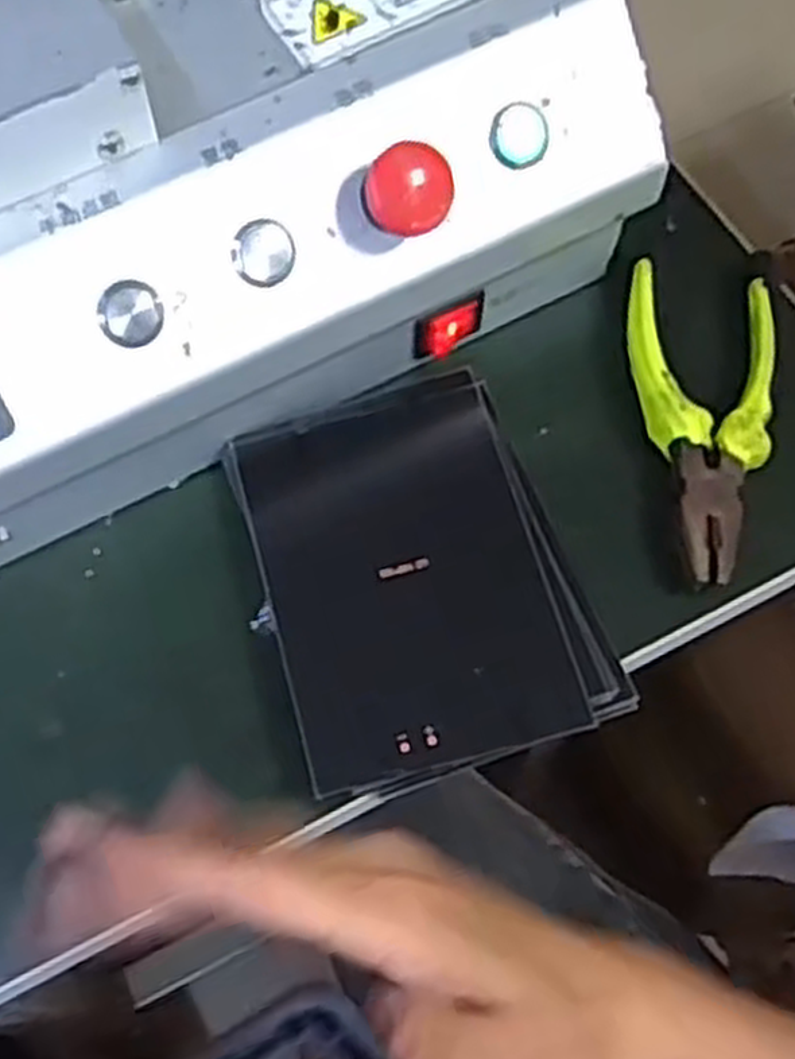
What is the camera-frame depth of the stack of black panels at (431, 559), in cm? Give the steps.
Opposite edges: (354, 400), (480, 767)
Physical size parallel to the image plane ≈ 14.7 cm
Size in the image = √((480 − 354)² + (767 − 400)²) = 388 px
Focal length ≈ 1060 px
Distance = focal length × physical size ÷ size in the image = 1060 × 14.7 ÷ 388 = 40.2 cm
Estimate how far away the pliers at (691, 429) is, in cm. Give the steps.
Opposite edges: (644, 257), (720, 587)
Physical size parallel to the image plane ≈ 13.4 cm
Size in the image = √((720 − 644)² + (587 − 257)²) = 339 px
Distance = focal length × physical size ÷ size in the image = 1060 × 13.4 ÷ 339 = 41.9 cm
